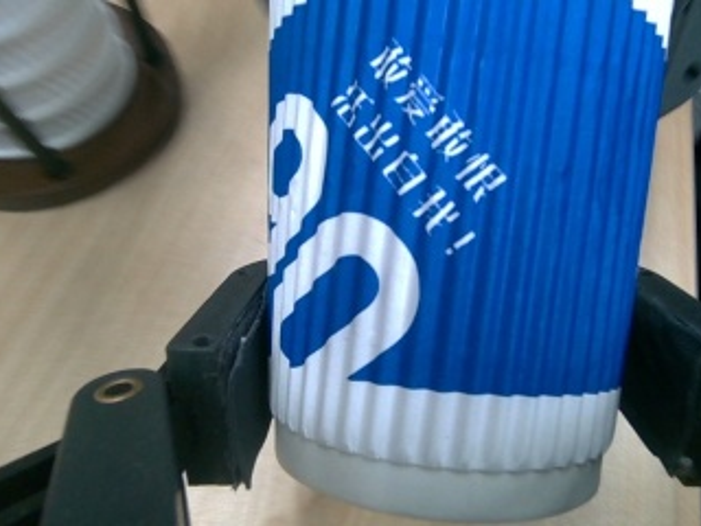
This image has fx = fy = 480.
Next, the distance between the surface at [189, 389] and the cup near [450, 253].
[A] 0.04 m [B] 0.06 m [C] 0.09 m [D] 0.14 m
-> [A] 0.04 m
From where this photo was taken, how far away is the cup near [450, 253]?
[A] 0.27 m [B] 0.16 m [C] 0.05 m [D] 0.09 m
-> [C] 0.05 m
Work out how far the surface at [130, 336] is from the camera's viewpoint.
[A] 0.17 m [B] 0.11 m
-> [A] 0.17 m
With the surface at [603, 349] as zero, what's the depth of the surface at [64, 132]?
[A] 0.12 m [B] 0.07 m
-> [A] 0.12 m
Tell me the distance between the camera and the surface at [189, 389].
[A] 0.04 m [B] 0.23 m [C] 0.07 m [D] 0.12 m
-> [C] 0.07 m
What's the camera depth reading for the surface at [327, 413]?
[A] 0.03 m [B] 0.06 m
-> [B] 0.06 m
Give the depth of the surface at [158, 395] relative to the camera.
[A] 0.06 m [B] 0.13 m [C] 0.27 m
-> [A] 0.06 m
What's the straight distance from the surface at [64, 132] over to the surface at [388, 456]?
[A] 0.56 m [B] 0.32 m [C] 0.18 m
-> [C] 0.18 m
